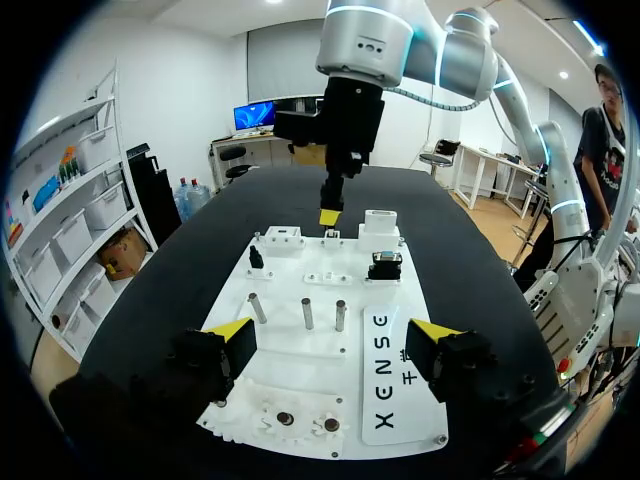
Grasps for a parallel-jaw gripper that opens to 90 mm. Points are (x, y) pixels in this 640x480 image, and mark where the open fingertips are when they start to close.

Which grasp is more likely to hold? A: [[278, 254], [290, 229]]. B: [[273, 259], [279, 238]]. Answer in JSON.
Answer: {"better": "A", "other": "finger_hits_object"}

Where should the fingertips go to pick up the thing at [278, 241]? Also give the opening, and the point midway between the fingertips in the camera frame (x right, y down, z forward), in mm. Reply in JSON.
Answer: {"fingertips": [[266, 252], [301, 229]], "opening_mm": 80, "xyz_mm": [-71, -6, 327]}

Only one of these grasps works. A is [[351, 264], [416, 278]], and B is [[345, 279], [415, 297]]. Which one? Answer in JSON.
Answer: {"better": "A", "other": "misses"}

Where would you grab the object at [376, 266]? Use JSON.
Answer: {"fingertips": [[358, 281], [404, 268]]}

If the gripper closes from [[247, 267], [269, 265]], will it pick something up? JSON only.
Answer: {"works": true}

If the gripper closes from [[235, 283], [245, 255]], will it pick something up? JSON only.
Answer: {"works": false, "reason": "misses"}

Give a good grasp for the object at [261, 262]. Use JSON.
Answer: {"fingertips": [[239, 265], [279, 269]]}

